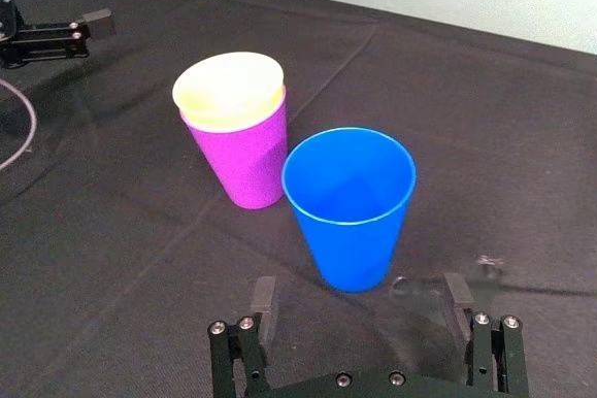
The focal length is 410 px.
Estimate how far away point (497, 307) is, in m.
0.23
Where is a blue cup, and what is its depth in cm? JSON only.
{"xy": [349, 178], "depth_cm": 23.9}
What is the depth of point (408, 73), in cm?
39.5
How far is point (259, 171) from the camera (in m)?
0.26
